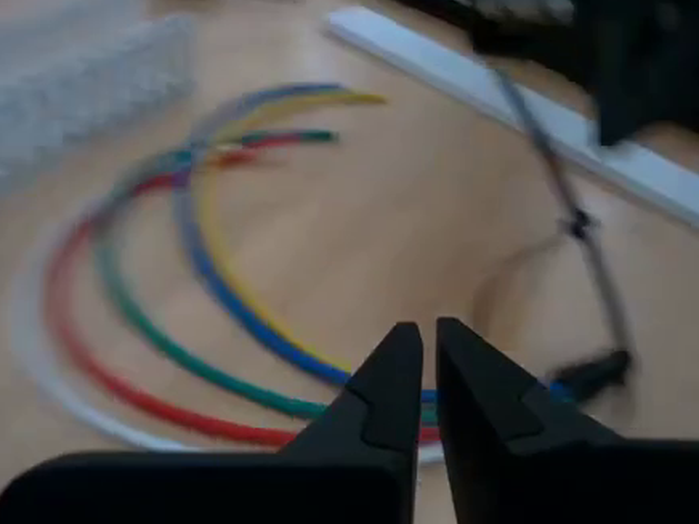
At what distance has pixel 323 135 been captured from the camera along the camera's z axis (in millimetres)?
322

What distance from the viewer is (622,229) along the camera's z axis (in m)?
0.306

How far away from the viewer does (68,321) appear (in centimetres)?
20.4

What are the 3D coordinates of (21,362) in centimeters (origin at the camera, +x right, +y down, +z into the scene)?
(-11.6, 3.6, 18.9)

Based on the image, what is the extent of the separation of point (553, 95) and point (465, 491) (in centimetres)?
39.9

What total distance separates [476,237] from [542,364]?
0.263ft

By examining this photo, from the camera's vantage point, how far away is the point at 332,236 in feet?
0.856

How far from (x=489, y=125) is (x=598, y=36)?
169 millimetres

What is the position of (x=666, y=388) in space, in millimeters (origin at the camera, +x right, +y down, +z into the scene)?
(144, 58, 229)

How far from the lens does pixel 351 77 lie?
14.93 inches

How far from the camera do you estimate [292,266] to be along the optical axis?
0.242 m

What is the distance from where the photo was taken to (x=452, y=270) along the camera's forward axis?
10.19 inches

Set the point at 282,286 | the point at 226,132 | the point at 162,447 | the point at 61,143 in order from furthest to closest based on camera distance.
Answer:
1. the point at 226,132
2. the point at 61,143
3. the point at 282,286
4. the point at 162,447

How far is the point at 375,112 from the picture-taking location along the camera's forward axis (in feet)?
1.149

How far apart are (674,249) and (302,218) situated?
0.223 m

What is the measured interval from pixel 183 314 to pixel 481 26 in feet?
0.655

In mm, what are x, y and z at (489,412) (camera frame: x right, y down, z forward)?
(18, 20, 67)

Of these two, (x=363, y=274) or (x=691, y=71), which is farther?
(x=363, y=274)

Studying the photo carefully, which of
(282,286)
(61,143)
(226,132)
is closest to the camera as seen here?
(282,286)

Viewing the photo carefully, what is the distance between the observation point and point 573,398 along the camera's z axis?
0.214 metres

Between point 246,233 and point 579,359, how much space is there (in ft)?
0.546

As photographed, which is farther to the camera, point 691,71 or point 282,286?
point 282,286

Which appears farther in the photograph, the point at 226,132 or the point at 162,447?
the point at 226,132
